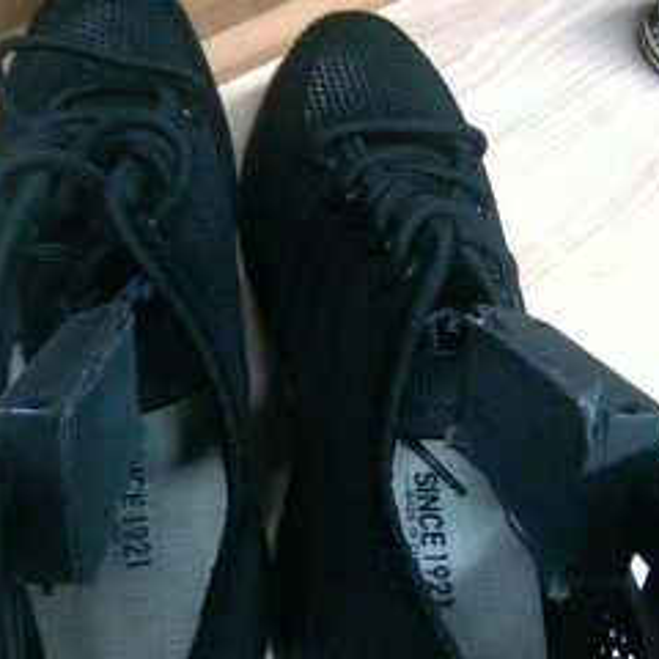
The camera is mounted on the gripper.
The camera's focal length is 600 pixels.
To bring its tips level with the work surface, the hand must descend 12.1 cm.
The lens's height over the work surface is 22.9 cm.
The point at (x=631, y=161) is 0.0 cm above the work surface.
